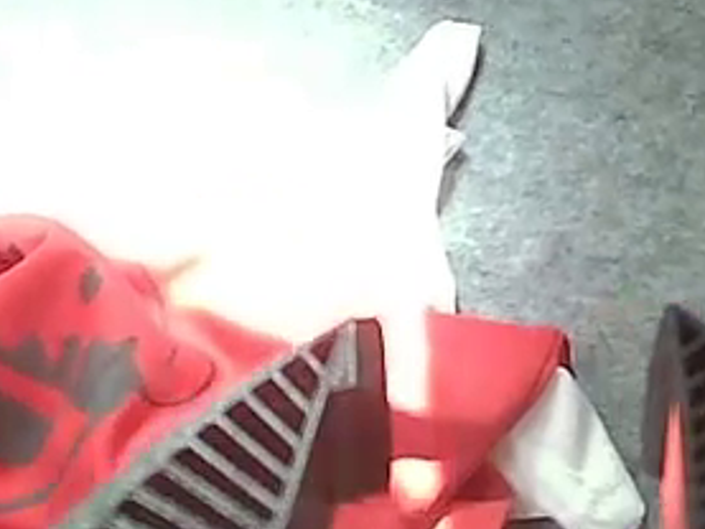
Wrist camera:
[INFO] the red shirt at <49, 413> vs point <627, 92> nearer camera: red shirt at <49, 413>
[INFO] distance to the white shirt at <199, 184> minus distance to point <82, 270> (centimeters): 10.6
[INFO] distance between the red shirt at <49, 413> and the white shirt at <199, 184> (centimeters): 12.7
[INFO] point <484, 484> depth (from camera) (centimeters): 34.4
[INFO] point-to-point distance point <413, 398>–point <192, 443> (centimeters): 21.6
